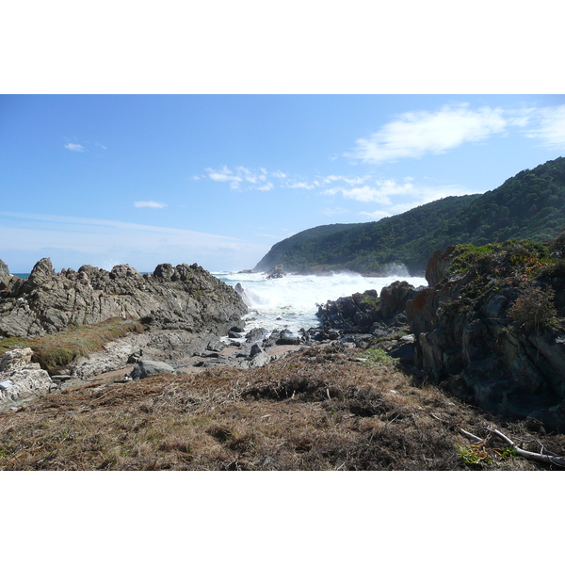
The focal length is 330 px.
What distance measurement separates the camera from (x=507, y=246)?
945cm

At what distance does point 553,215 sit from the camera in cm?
3719

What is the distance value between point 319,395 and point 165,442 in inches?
118

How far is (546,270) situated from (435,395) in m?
3.27

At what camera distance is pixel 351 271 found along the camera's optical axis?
68.2m

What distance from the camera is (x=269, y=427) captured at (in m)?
5.07

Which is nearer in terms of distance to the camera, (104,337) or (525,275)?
(525,275)

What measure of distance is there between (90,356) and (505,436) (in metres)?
13.2

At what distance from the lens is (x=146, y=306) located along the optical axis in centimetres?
1902

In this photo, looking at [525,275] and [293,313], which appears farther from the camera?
[293,313]

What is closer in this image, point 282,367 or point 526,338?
point 526,338

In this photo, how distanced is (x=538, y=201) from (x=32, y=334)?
52702 millimetres

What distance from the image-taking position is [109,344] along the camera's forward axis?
46.8 feet

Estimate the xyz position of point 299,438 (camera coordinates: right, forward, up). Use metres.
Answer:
(0.24, 4.66, -2.18)

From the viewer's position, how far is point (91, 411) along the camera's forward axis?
620cm

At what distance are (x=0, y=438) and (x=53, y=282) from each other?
13.4 m

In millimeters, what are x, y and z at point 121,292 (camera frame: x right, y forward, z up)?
(-9223, 19188, -568)

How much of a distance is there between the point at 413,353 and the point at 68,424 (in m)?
9.00

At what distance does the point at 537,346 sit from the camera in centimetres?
560

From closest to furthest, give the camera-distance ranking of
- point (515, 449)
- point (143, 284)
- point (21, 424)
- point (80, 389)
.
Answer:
1. point (515, 449)
2. point (21, 424)
3. point (80, 389)
4. point (143, 284)

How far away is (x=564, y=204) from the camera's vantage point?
125 ft

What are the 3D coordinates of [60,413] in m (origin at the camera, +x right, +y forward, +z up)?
(-4.08, 6.15, -2.42)

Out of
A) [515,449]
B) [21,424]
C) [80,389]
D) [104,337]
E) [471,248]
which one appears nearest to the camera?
[515,449]
